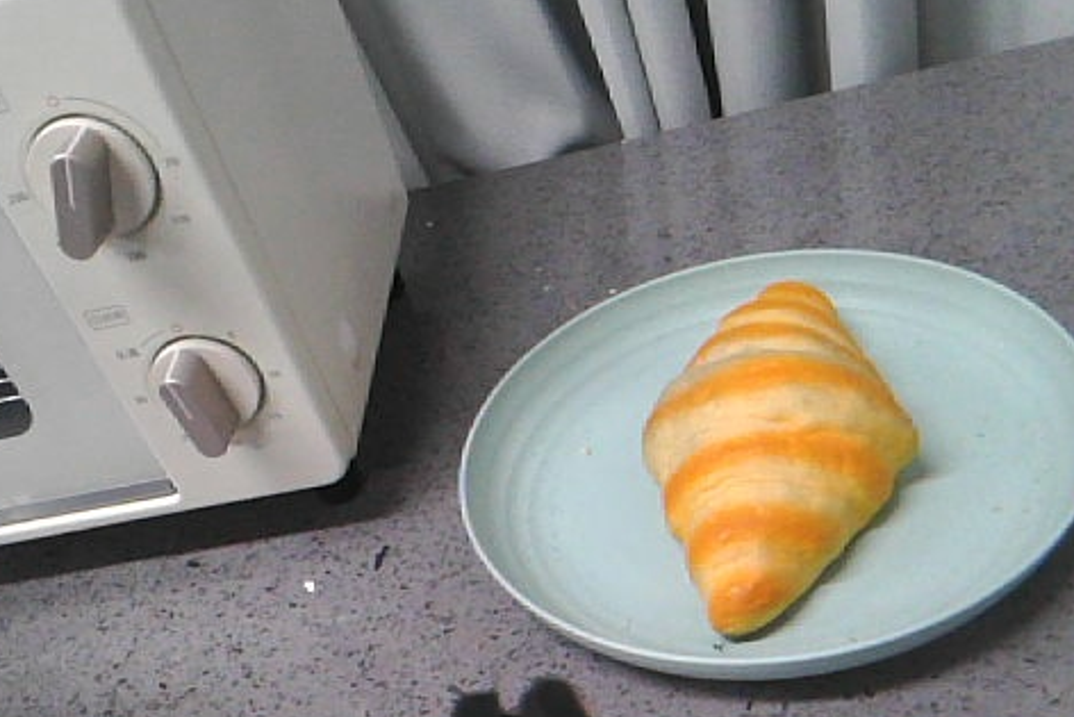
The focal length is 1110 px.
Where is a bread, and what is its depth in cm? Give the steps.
Position in the image: (777, 444)
Edges: (669, 522), (882, 377)
Size in pixels = √((882 − 669)² + (522 − 377)²) = 258 px
True size ≈ 7.8 cm
Distance = focal length × true size ÷ size in pixels = 1110 × 7.8 ÷ 258 = 33.6 cm
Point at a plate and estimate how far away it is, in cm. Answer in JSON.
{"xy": [1000, 390], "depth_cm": 37.0}
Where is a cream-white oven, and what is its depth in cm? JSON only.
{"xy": [94, 201], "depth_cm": 32.0}
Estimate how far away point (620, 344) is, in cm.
44.2
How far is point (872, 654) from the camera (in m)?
0.290
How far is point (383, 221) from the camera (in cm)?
49.9
